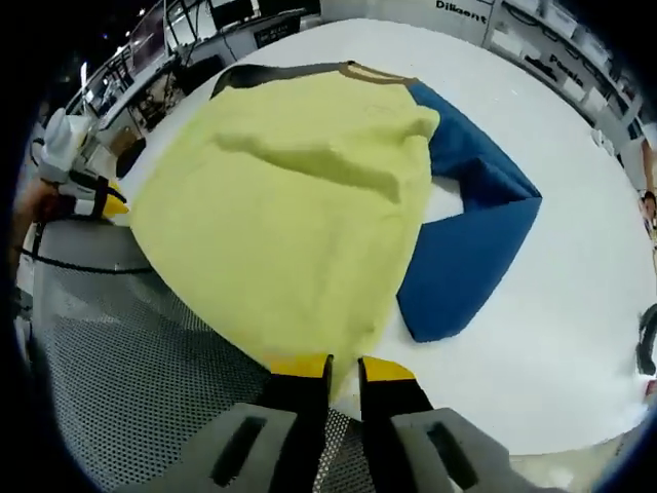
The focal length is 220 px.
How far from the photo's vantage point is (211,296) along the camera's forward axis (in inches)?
6.16

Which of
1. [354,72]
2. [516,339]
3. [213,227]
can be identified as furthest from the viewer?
[354,72]

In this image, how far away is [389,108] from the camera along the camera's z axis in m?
0.213

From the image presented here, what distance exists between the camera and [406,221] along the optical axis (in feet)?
0.542

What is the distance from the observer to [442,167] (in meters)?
0.178

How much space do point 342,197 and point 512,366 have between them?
0.210 meters

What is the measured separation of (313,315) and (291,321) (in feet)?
0.056

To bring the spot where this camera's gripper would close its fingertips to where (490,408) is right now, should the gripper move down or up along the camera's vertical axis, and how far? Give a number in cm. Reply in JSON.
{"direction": "down", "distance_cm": 6.9}

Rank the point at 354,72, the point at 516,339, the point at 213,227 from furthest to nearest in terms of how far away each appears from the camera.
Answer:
1. the point at 354,72
2. the point at 213,227
3. the point at 516,339

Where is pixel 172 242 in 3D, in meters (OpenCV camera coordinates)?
(-0.177, -0.016, 0.177)

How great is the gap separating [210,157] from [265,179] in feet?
0.335

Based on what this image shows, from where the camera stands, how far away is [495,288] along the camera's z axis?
0.469 ft

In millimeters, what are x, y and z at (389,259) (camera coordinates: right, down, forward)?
(35, 1, 156)

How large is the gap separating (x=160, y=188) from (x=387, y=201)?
292mm

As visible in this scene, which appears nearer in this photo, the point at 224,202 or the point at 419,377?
the point at 419,377

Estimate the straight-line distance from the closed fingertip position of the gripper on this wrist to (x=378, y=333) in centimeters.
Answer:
1.9

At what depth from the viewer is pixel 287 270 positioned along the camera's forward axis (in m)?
0.159

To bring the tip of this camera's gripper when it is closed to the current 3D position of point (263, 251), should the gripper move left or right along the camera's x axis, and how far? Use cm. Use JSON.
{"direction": "left", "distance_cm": 7.4}

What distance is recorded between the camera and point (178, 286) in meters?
0.161

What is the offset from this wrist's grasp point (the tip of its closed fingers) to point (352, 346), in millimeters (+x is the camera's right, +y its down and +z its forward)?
(-4, 5, 10)

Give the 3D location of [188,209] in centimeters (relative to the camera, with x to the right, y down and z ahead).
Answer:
(-16.7, -5.3, 18.9)

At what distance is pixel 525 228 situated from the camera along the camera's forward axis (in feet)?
0.502

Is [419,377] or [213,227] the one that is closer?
[419,377]

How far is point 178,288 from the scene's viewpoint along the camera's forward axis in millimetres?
160

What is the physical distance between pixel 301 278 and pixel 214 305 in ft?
0.261

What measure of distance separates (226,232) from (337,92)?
9.06 inches
